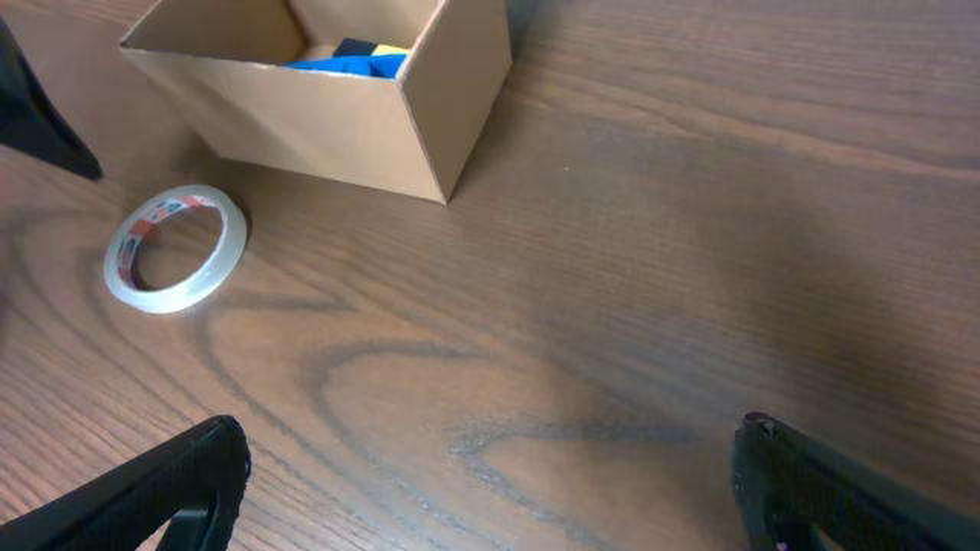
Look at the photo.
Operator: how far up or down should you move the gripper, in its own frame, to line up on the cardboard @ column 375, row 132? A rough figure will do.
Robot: up by 3 centimeters
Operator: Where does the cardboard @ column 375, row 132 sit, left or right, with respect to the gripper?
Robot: left
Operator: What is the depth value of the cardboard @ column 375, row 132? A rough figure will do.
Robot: 28 centimeters
